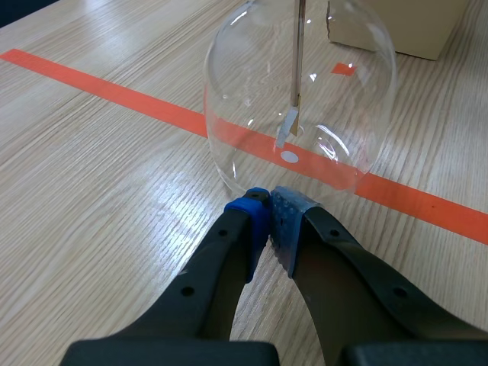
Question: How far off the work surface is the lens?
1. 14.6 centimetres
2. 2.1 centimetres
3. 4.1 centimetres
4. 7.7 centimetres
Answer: 1

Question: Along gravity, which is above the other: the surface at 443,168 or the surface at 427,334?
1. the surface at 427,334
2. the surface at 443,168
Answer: 1

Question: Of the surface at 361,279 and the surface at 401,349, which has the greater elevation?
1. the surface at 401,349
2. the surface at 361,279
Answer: 1

